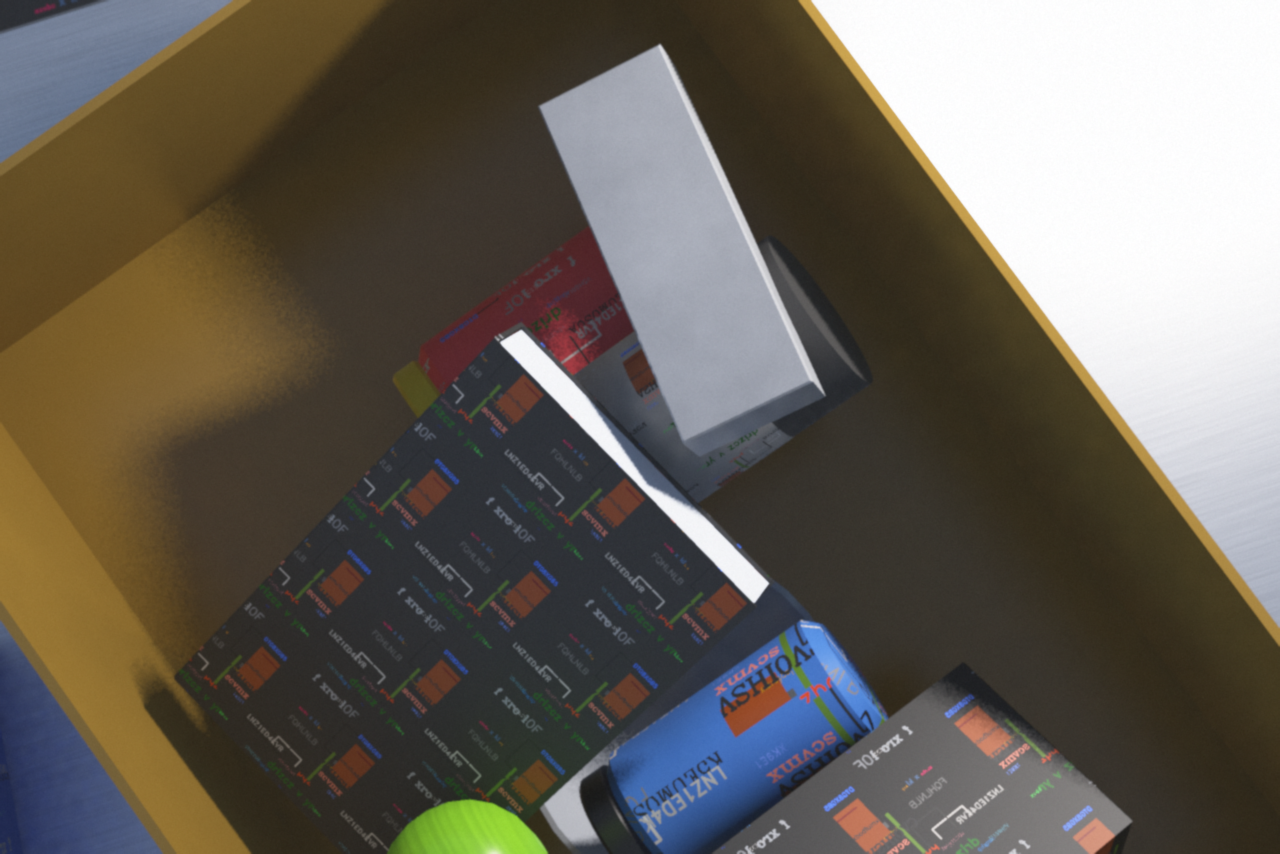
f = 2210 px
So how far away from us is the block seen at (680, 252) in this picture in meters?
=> ~0.885 m
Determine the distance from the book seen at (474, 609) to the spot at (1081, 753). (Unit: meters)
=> ~0.337 m
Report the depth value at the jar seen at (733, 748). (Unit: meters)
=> ~0.937 m
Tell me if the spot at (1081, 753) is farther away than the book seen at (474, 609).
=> yes
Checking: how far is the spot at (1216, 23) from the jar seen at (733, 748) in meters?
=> ~0.450 m
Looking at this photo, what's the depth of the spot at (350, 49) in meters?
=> ~1.013 m
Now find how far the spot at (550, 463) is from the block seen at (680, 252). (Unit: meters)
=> ~0.099 m
